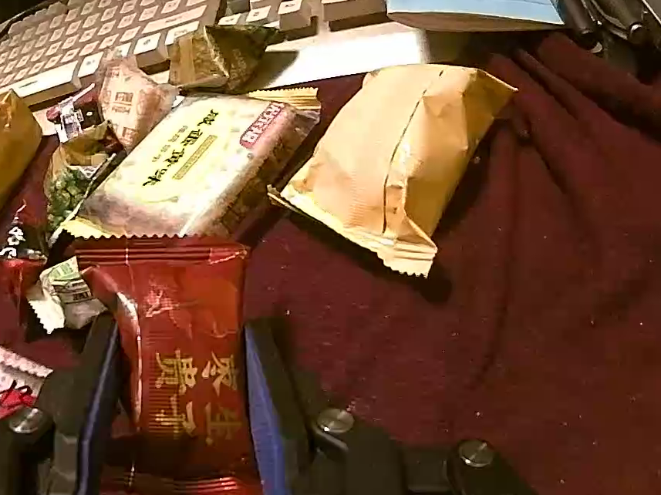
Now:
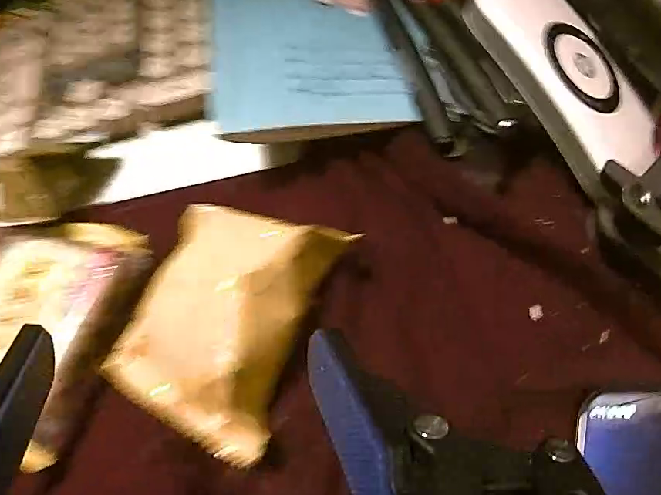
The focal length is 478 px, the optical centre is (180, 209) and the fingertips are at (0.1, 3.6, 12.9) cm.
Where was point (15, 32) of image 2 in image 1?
out of view
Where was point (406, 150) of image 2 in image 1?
[554, 50]
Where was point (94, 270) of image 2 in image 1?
[268, 115]
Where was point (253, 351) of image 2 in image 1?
[426, 168]
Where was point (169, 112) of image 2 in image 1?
[343, 12]
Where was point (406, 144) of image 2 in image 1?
[553, 45]
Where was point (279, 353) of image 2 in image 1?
[448, 182]
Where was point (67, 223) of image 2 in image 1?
[240, 92]
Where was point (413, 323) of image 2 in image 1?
[568, 179]
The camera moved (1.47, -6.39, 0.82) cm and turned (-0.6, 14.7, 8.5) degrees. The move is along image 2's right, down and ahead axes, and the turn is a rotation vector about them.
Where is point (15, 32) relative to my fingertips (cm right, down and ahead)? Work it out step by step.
Match in image 1: out of view, so can't triangulate
Depth ≈ 29.9 cm
Right of the camera ≈ -11.3 cm
Down from the camera ≈ -12.1 cm
Offset = (right, down, depth) − fingertips = (-11.3, -12.1, 29.9) − (0.1, 3.6, 12.9) = (-11.4, -15.7, 17.0) cm
Between the fingers? no
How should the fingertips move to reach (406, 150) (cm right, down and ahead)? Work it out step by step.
Match in image 1: (554, 50)
Lens distortion: too large to triangulate
Depth ≈ 16.3 cm
Right of the camera ≈ 8.5 cm
Down from the camera ≈ -2.2 cm
Offset = (right, down, depth) − fingertips = (8.5, -2.2, 16.3) − (0.1, 3.6, 12.9) = (8.4, -5.8, 3.4) cm
Between the fingers? no
